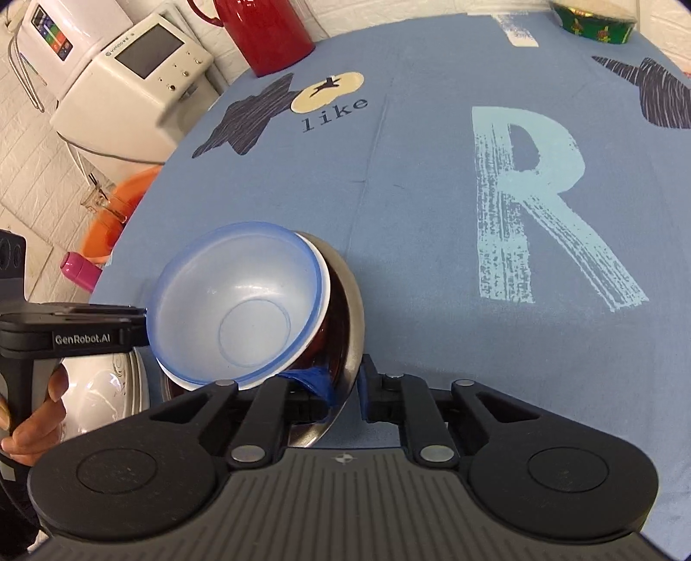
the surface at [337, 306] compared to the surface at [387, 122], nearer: The surface at [337, 306].
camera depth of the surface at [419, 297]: 7.7 inches.
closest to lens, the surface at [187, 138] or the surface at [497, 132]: The surface at [497, 132].
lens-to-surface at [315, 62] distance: 18.6 inches.
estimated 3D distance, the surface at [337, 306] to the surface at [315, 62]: 20.4 inches.
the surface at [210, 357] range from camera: 6.3 inches.
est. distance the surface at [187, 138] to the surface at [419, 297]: 21.5 inches.
